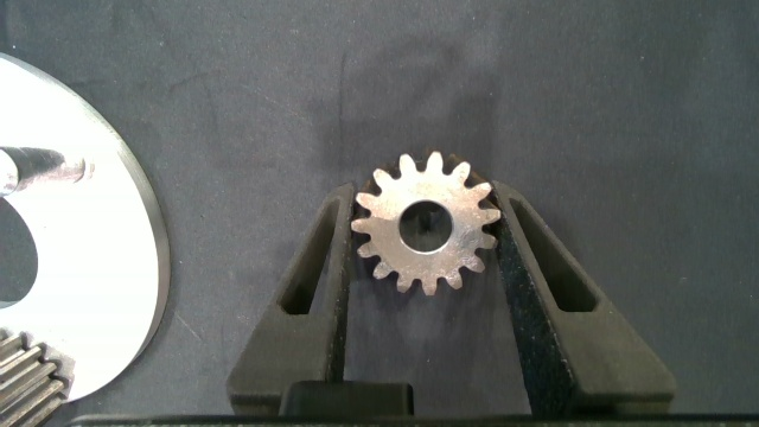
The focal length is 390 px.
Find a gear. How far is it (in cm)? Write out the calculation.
Position in the image: (428, 187)
Opposite edges: (417, 279), (435, 152)
Size in pixels = √((435 - 417)² + (279 - 152)²) = 128 px
True size ≈ 3.8 cm
Distance = focal length × true size / size in pixels = 390 × 3.8 / 128 = 11.6 cm
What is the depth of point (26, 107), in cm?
12.4
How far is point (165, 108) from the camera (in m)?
0.128
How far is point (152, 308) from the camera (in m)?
0.140
